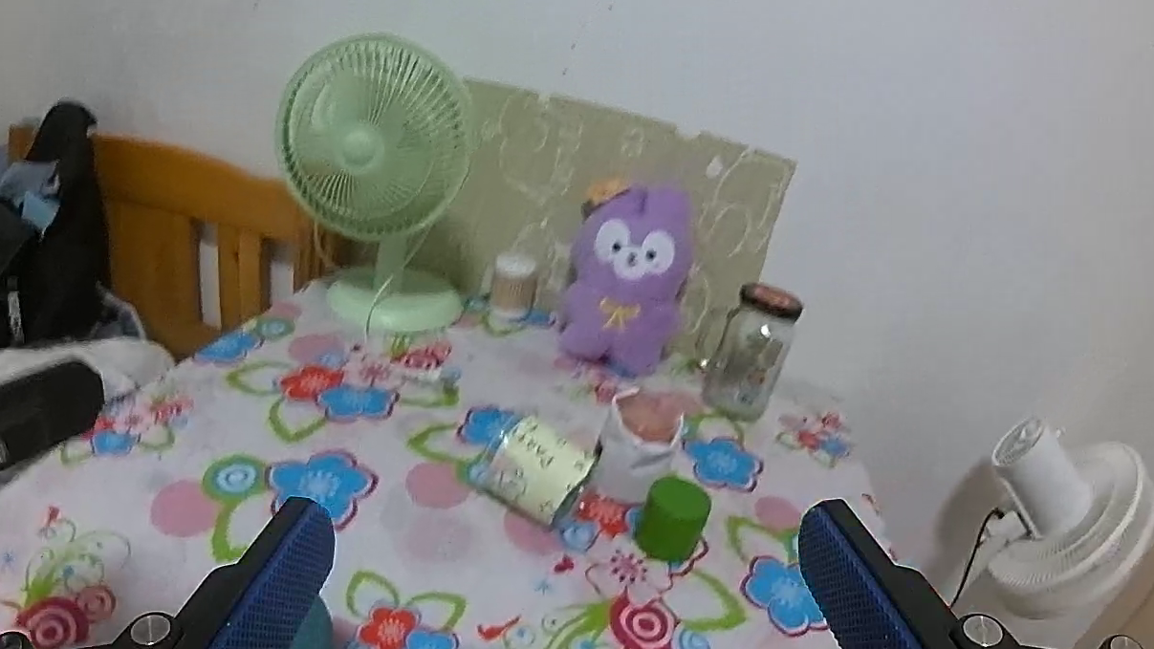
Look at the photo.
Ranking the small jar @ (742, 373) and the green fan @ (376, 123) by depth, the farther comes out as the small jar.
Measured across, the small jar @ (742, 373) comes to 8 cm.
The true width of the purple plush @ (630, 252) is 13 cm.
The range from the camera to the purple plush @ (630, 252) is 66 cm.
The span of the purple plush @ (630, 252) along its longest direction is 22 cm.
